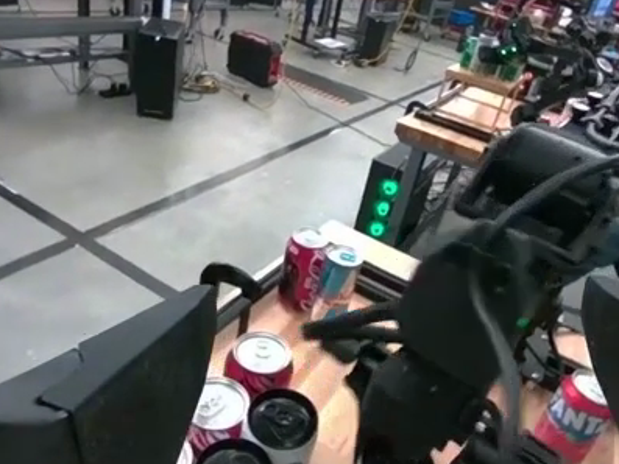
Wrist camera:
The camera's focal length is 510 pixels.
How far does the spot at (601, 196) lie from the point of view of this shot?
28.1 centimeters
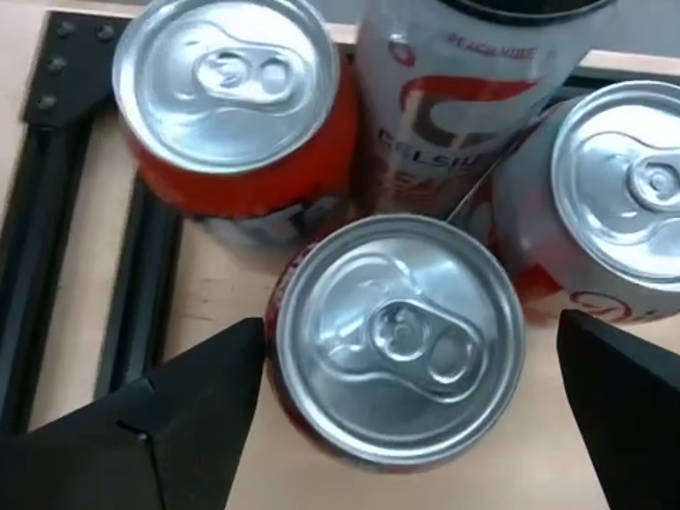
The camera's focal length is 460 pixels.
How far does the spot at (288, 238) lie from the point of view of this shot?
15.3 centimeters
